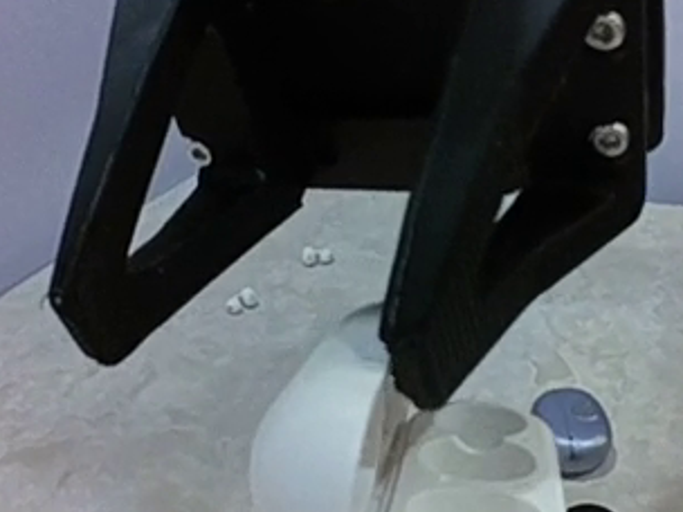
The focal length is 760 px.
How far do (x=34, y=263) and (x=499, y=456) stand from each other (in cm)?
74.4

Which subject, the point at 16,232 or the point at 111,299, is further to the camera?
the point at 16,232

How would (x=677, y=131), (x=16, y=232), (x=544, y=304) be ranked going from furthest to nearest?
(x=677, y=131), (x=16, y=232), (x=544, y=304)

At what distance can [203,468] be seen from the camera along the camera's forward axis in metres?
0.461

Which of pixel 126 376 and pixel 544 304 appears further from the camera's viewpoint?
pixel 544 304

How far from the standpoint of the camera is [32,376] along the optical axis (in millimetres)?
569

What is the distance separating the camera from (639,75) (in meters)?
0.122

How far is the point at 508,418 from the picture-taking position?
0.330ft

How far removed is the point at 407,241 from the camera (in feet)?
0.301

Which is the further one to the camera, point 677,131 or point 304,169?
point 677,131

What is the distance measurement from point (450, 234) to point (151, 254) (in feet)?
0.199

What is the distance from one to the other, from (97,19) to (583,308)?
583mm

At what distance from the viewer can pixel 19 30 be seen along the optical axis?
690mm

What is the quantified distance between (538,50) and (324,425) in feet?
0.182

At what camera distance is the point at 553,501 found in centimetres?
8.6

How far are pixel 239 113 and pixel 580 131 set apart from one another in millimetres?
67

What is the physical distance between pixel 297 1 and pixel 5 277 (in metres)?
0.666

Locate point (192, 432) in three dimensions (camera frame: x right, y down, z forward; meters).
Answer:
(-0.101, 0.116, 0.494)

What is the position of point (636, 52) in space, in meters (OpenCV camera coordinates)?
(0.049, -0.035, 0.119)

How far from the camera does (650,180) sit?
2.665 feet

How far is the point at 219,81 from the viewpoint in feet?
0.482

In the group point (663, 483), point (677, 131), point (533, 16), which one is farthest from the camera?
point (677, 131)

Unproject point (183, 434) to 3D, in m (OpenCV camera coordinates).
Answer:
(-0.106, 0.117, 0.492)
